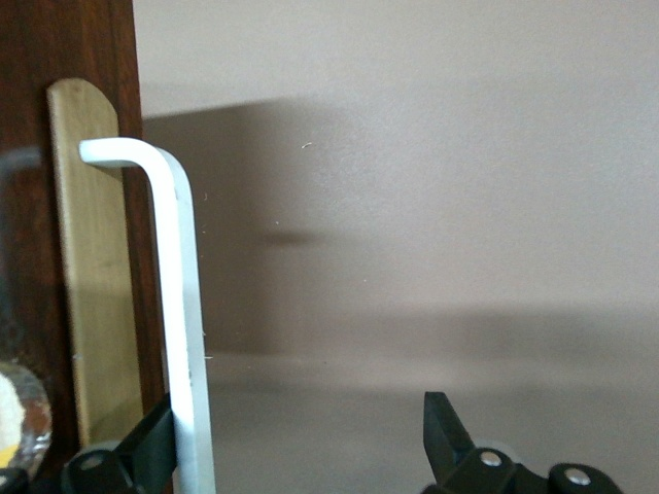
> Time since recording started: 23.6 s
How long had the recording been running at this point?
23.6 seconds
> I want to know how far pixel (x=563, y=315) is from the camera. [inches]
9.5
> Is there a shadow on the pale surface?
Yes, a shadow falls across the pale surface.
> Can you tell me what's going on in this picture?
A robot's dark gripper is close to a white handle on a light wooden plate fixed to dark wood, with a plain pale surface beside it.
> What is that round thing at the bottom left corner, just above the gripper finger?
It looks like a roll of clear or brownish tape, seen only in part.
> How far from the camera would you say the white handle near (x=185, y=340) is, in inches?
4.9
